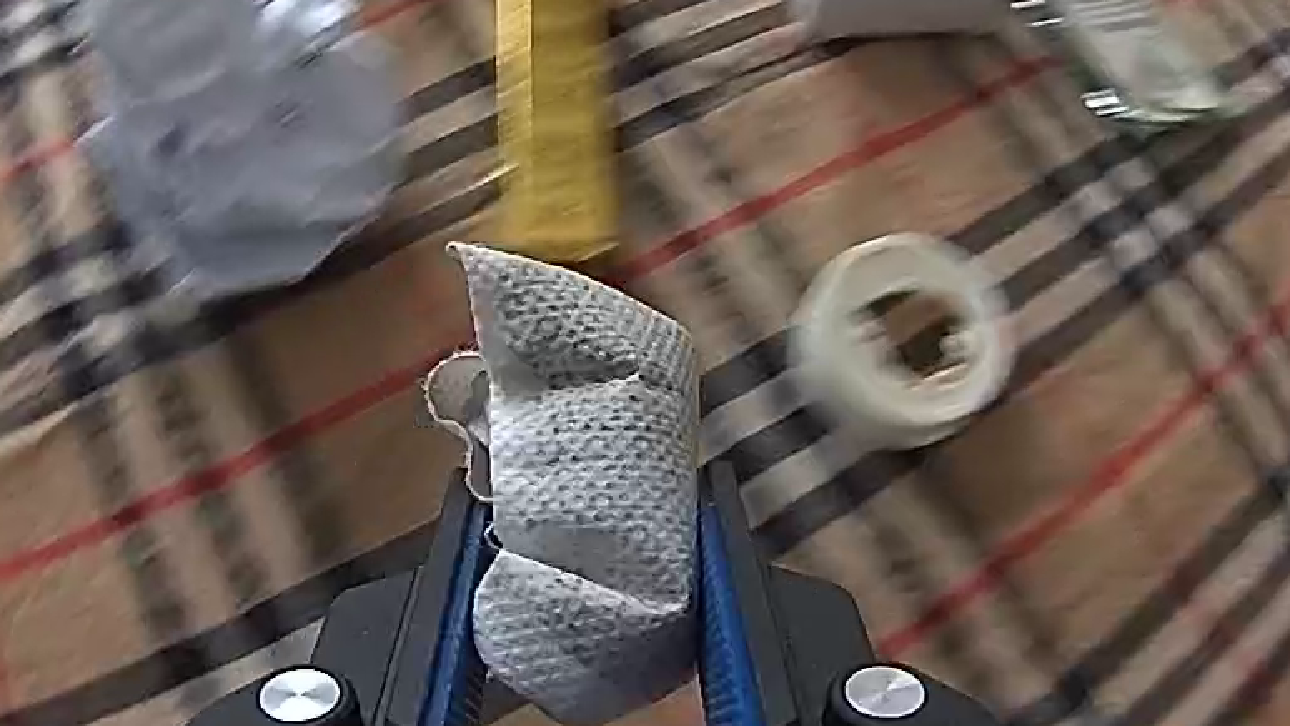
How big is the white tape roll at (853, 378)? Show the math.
Actual span ≈ 4.0 cm
Edges: (828, 264), (971, 418)
Span in pixels = √((971 - 828)² + (418 - 264)²) = 210 px
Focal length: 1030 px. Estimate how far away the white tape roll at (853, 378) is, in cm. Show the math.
Depth = focal length · actual span / span in pixels = 1030 · 4.0 / 210 = 19.6 cm
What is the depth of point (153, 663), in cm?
15.5
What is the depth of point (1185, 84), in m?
0.233
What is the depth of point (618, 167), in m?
0.213
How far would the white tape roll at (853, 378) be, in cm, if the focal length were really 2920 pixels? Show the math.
Depth = focal length · actual span / span in pixels = 2920 · 4.0 / 210 = 55.6 cm
